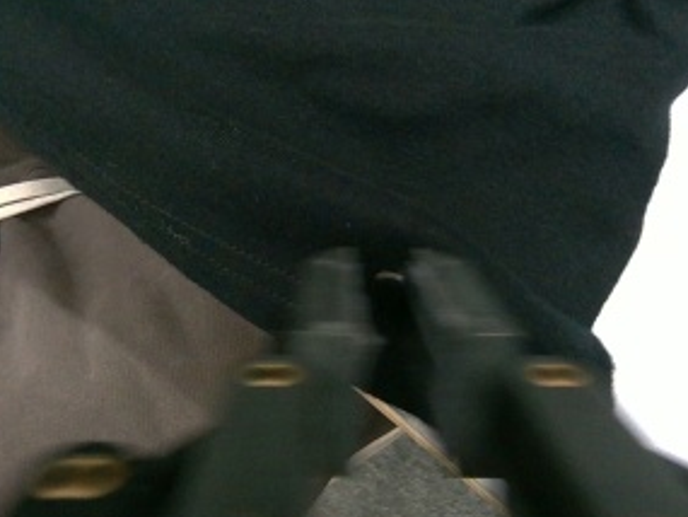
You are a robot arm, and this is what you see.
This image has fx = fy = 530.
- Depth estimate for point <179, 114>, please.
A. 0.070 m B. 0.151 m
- B. 0.151 m
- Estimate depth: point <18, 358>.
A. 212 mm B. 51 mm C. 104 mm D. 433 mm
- A. 212 mm
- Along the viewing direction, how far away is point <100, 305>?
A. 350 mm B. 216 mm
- B. 216 mm
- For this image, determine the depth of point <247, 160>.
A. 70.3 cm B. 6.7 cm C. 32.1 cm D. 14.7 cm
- D. 14.7 cm
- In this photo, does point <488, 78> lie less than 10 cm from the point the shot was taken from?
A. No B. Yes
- A. No
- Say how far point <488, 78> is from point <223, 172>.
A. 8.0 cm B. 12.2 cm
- A. 8.0 cm
